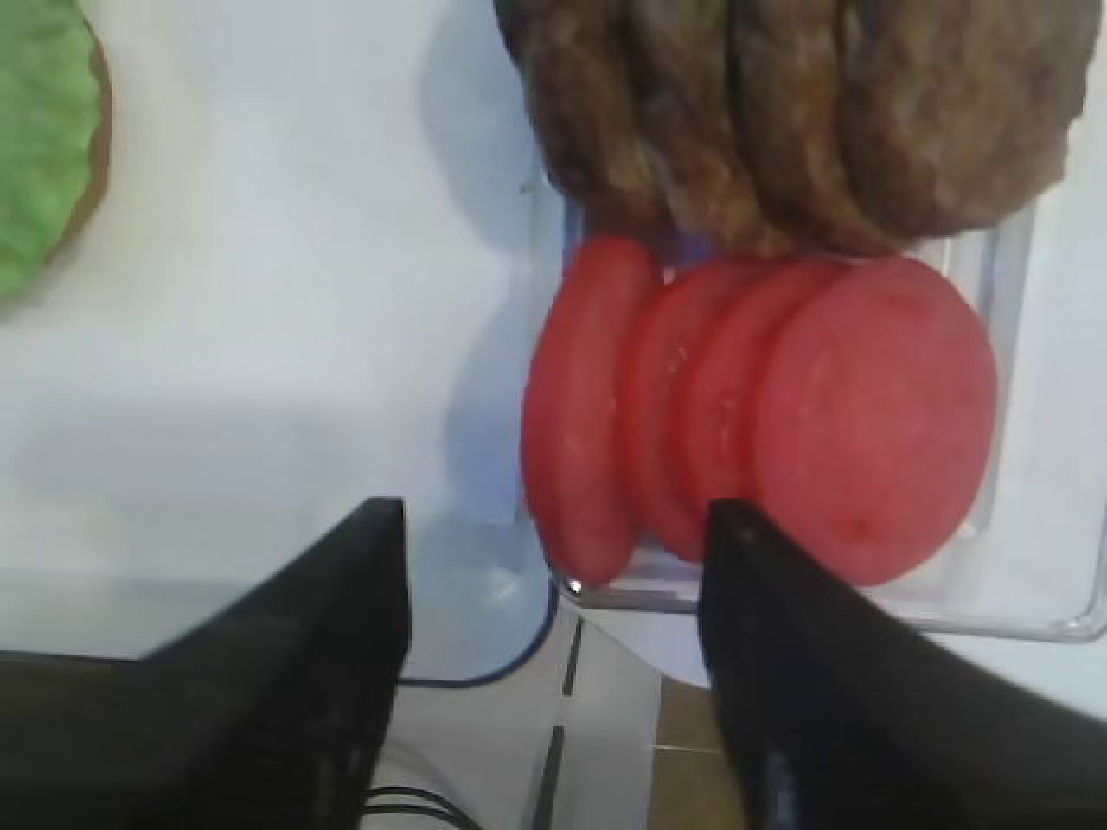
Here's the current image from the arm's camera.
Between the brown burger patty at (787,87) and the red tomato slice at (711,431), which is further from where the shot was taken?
The red tomato slice.
